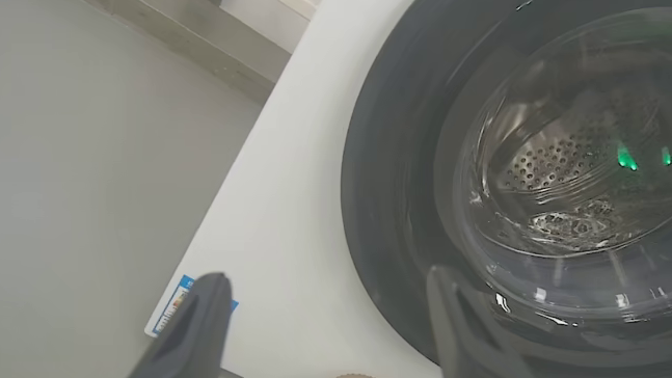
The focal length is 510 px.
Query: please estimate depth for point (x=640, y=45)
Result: Roughly 40.9 centimeters.
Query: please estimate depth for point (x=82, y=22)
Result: Roughly 112.4 centimeters.
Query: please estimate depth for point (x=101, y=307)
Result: Roughly 62.0 centimeters.
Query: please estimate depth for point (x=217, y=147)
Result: Roughly 103.0 centimeters.
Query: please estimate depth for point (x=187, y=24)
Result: Roughly 120.5 centimeters.
